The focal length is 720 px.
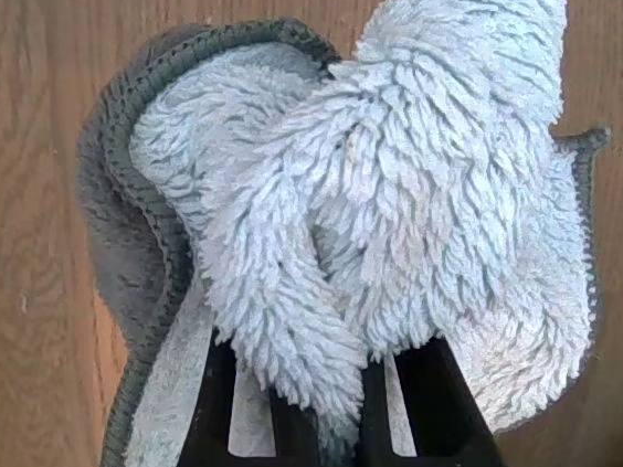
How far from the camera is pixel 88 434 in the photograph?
0.520 meters

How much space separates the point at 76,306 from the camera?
0.478 m

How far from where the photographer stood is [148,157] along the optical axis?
12.1 centimetres

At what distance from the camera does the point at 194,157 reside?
12.0cm

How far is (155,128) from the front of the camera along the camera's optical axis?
122 mm

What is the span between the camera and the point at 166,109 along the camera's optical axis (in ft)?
0.402

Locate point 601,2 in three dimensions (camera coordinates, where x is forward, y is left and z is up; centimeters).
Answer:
(43.5, -16.4, 13.1)

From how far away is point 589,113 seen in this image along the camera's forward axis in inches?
18.04

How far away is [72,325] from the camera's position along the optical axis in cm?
48.3

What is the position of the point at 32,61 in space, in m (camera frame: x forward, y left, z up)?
(0.418, 0.165, 0.101)

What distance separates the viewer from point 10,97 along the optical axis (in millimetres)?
424
